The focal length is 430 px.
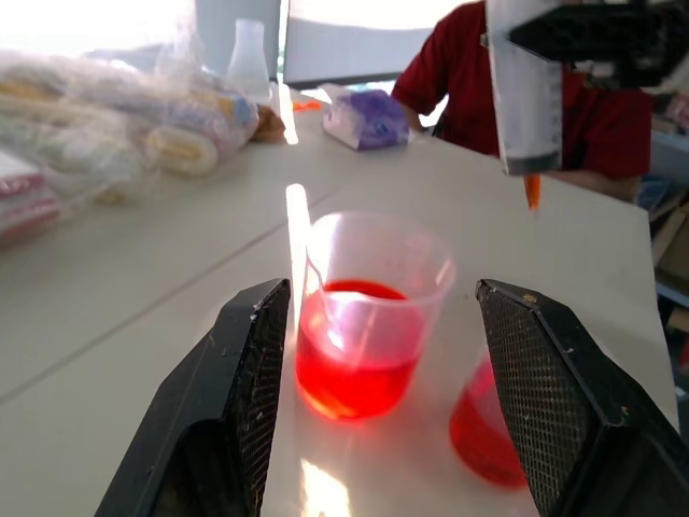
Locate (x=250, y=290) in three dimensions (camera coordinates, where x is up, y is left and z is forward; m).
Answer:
(-0.007, 0.020, 0.090)

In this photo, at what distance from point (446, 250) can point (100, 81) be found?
484mm

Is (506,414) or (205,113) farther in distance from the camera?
(205,113)

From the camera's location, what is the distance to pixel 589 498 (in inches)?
2.48

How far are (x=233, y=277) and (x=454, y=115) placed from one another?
0.803m

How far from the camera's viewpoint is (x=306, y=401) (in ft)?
0.950

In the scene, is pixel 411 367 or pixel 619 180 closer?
pixel 411 367

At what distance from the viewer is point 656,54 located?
22.5 centimetres

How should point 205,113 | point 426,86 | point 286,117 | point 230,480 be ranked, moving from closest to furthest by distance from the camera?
point 230,480 → point 205,113 → point 286,117 → point 426,86

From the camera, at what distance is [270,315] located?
84 mm

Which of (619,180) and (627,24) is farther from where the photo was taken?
(619,180)

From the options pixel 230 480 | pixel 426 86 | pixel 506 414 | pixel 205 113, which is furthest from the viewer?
pixel 426 86

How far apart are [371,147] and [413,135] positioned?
156mm

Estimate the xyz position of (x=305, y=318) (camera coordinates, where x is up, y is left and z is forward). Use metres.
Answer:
(-0.036, 0.024, 0.259)

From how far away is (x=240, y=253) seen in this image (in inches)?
16.16

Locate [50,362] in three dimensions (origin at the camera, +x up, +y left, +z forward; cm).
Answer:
(-6.9, 19.8, 28.2)

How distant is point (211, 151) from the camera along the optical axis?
1.668ft

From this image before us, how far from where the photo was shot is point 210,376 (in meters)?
0.064

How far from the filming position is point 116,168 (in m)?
0.425

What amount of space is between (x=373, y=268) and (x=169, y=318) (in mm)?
164

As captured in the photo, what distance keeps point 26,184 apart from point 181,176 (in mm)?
167

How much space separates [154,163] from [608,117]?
0.850 meters

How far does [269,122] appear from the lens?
0.661 metres
